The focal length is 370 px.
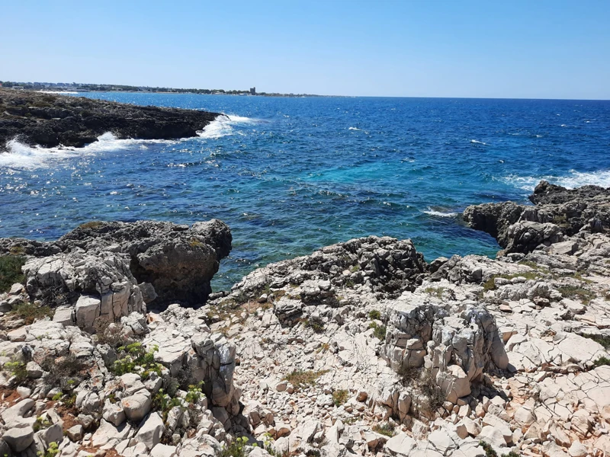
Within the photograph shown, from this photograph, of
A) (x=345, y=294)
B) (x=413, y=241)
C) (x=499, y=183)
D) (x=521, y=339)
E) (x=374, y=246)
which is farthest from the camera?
(x=499, y=183)

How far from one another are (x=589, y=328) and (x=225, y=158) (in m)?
59.3

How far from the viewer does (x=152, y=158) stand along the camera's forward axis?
61.6 meters

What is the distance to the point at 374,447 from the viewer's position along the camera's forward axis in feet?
31.2

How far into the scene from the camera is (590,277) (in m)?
18.3

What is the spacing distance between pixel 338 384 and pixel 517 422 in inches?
203

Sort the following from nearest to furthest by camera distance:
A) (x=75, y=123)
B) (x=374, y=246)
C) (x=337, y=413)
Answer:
(x=337, y=413)
(x=374, y=246)
(x=75, y=123)

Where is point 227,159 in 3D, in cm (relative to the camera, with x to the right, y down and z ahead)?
(-1359, -1212, 6419)

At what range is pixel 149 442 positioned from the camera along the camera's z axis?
25.4 feet

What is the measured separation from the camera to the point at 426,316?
495 inches

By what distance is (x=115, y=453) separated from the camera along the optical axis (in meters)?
7.48

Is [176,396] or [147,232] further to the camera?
[147,232]

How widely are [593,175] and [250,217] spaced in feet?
158

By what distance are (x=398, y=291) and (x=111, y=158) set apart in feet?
184

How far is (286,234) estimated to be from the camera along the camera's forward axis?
32.0 m

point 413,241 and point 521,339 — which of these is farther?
point 413,241

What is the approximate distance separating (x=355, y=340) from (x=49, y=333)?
10.2 m

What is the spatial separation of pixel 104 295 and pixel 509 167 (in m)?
61.2

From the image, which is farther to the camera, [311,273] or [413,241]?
[413,241]

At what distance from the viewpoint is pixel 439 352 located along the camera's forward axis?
1141 cm

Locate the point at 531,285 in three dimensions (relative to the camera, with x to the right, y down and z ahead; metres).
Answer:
(10.04, 2.52, 16.23)

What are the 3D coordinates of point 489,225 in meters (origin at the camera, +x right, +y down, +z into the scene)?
(16.86, -0.31, 33.47)

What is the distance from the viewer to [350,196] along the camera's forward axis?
43.3 meters
